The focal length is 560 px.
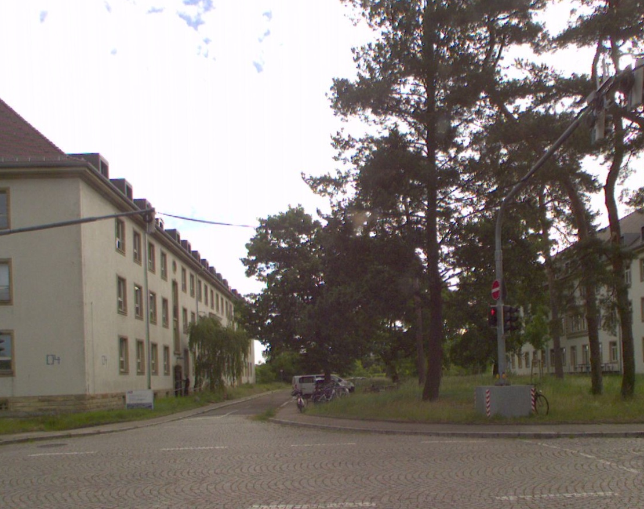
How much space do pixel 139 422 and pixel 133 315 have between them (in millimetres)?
12894

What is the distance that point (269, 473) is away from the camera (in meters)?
8.53

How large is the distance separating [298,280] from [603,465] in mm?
28095

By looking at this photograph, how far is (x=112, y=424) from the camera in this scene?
23.4 meters

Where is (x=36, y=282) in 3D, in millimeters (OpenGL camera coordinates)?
(-13823, -1454, -28283)

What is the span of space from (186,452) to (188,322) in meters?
38.3

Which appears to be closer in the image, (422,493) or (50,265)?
(422,493)

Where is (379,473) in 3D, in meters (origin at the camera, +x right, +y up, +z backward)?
(0.87, -3.28, -8.13)

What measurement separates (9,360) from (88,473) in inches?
851

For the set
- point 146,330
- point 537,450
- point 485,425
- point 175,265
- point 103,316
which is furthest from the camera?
point 175,265

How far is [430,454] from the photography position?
984 cm

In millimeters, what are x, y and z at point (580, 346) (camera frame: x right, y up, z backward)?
(28589, -9926, -60329)

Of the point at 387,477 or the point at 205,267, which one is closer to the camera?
the point at 387,477

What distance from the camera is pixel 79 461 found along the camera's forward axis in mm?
11074

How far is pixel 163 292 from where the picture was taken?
139ft

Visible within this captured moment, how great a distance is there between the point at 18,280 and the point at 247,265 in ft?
44.0

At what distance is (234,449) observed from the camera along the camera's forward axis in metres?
11.8

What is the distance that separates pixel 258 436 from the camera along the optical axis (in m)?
15.2

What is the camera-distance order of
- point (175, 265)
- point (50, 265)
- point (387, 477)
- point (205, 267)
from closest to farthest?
point (387, 477), point (50, 265), point (175, 265), point (205, 267)

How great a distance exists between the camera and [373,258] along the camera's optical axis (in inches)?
840

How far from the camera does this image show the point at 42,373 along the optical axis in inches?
1076

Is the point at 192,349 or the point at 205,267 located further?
the point at 205,267

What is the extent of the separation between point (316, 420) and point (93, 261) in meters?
16.6
